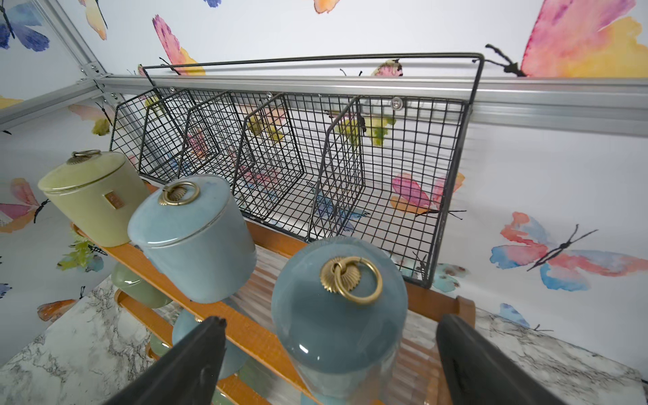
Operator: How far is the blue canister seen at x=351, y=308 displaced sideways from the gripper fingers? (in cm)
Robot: 0.7 cm to the right
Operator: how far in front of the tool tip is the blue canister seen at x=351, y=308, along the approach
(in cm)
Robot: 1.6 cm
